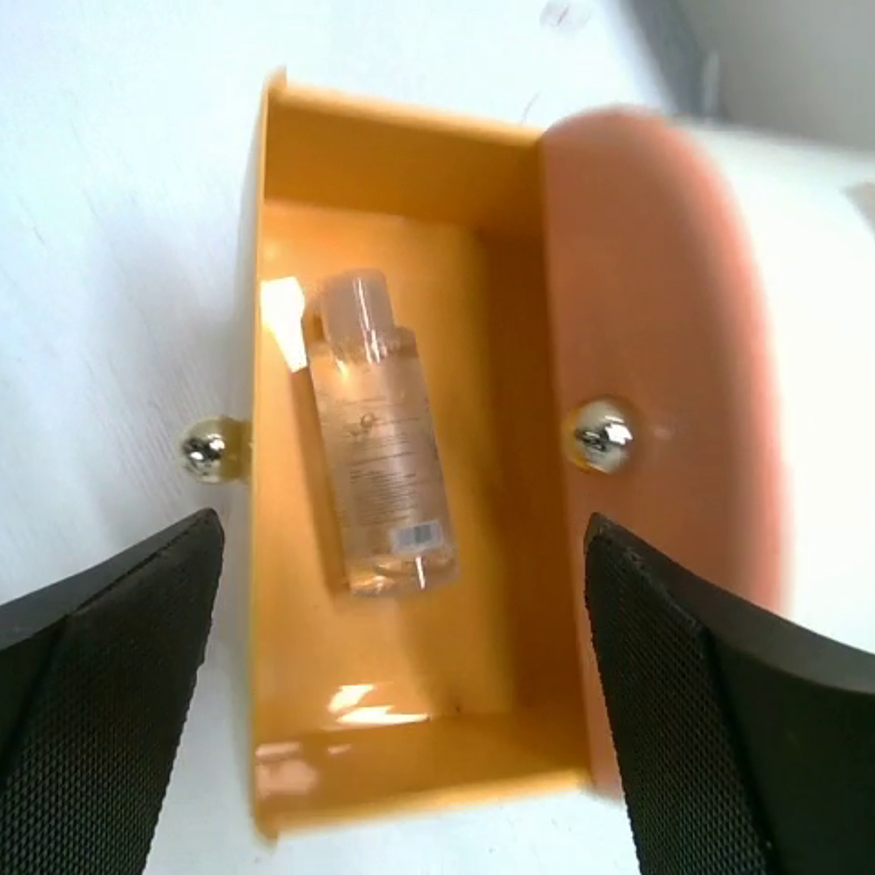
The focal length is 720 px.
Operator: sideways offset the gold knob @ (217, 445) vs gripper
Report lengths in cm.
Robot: left 6.3 cm
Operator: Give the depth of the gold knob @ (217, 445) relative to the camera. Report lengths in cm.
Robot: about 23.2 cm
